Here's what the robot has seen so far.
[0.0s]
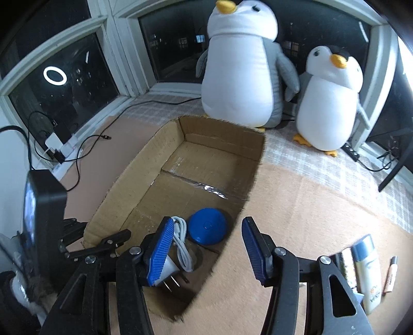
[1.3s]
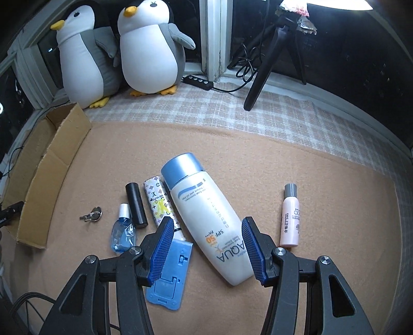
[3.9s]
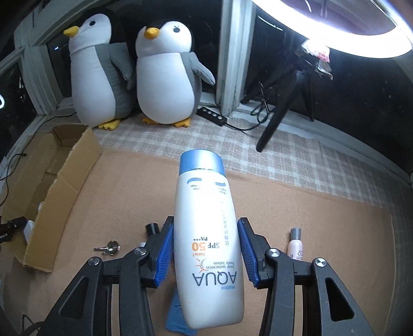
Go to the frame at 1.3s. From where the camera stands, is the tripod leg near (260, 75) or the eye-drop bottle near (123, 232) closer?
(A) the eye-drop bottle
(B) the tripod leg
(A)

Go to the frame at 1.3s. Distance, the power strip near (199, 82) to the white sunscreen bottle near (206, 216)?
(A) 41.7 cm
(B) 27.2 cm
(B)

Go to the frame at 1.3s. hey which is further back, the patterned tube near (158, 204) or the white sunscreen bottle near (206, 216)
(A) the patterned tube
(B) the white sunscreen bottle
(A)

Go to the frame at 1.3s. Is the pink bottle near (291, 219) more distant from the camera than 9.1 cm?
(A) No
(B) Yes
(B)

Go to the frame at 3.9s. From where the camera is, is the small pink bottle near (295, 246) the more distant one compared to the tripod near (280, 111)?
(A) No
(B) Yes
(A)

